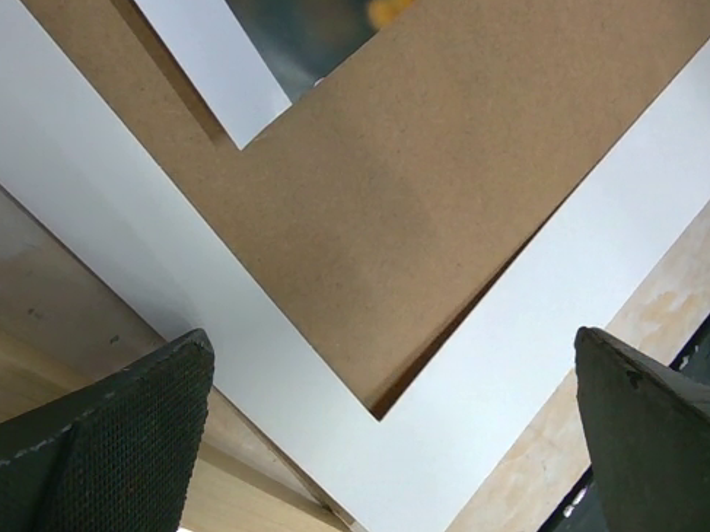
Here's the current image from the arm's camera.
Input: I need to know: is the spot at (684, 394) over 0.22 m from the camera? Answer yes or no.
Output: no
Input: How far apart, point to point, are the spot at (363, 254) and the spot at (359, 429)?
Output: 0.057 m
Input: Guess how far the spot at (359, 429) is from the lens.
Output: 0.195 m
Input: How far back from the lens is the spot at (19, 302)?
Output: 0.131 m
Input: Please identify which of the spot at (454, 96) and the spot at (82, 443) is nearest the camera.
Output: the spot at (82, 443)
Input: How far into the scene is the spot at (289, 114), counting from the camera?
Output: 0.152 m
